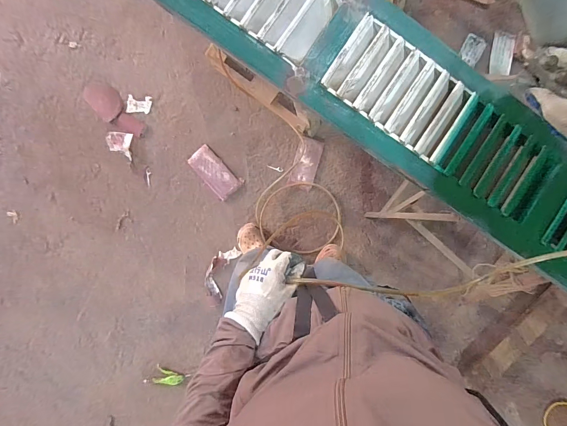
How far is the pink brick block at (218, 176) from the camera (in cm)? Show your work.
Endpoints: (194, 152), (234, 193)
Real size ≈ 23.5 cm
Apparent size = sqrt((234 - 194)^2 + (193 - 152)^2) = 57 px
Focal length ≈ 320 px
Distance from the camera = focal length * real size / apparent size = 320 * 23.5 / 57 = 131.9 cm
